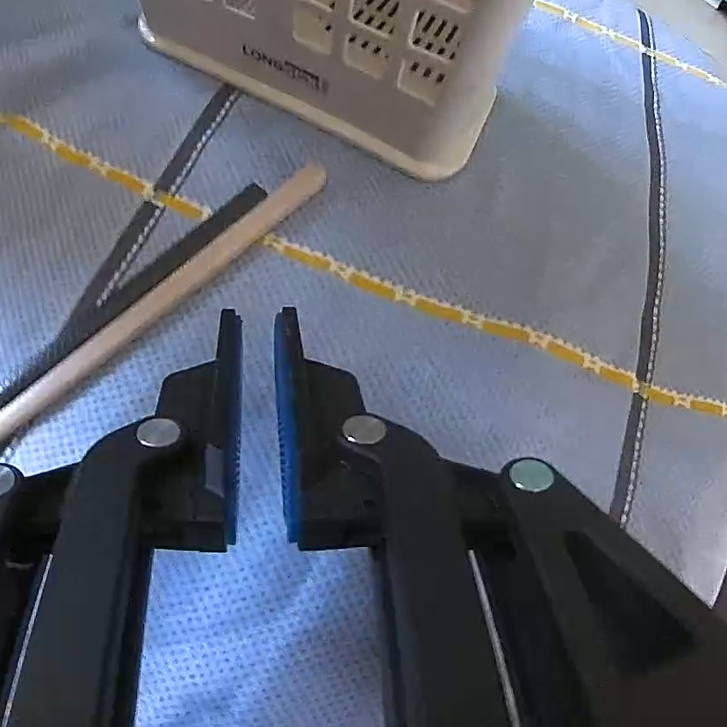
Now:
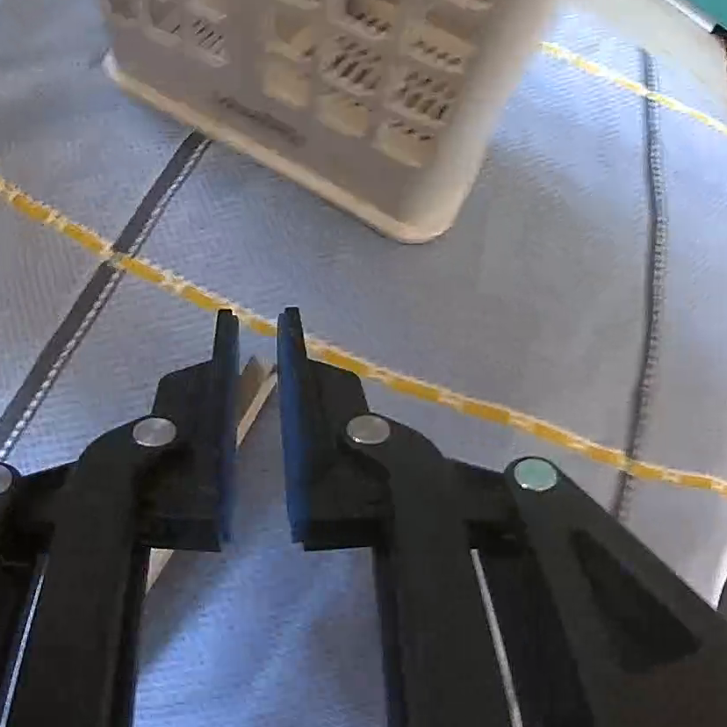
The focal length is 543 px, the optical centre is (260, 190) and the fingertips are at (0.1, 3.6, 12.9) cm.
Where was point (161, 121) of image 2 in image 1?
[193, 77]
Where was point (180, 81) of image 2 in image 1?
[210, 38]
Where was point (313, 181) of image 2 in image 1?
[336, 125]
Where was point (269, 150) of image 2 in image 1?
[296, 98]
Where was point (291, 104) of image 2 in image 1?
[317, 52]
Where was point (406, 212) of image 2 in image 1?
[424, 151]
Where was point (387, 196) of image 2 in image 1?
[405, 137]
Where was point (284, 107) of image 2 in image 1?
[311, 55]
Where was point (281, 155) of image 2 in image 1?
[307, 103]
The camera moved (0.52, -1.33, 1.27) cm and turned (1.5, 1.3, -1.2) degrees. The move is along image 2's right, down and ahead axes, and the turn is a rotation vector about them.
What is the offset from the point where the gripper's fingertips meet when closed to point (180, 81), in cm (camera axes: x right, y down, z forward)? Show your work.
Same point in image 1: (210, 38)
Lens distortion: too large to triangulate
Depth ≈ 15.6 cm
Right of the camera = (x - centre x) × depth / focal length = (180 - 260) × 15.6 / 543 = -2.3 cm
Down from the camera = (y - centre y) × depth / focal length = (81 - 190) × 15.6 / 543 = -3.1 cm
From the fingertips = (right, down, depth) - fingertips = (-2.3, -3.1, 15.6) - (0.1, 3.6, 12.9) = (-2.4, -6.7, 2.7) cm
Between the fingers? no
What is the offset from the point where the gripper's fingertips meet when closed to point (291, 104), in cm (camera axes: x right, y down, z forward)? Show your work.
Same point in image 1: (317, 52)
Lens distortion: too large to triangulate
Depth ≈ 13.7 cm
Right of the camera = (x - centre x) × depth / focal length = (291 - 260) × 13.7 / 543 = 0.8 cm
Down from the camera = (y - centre y) × depth / focal length = (104 - 190) × 13.7 / 543 = -2.2 cm
From the fingertips = (right, down, depth) - fingertips = (0.8, -2.2, 13.7) - (0.1, 3.6, 12.9) = (0.7, -5.8, 0.8) cm
Between the fingers? no
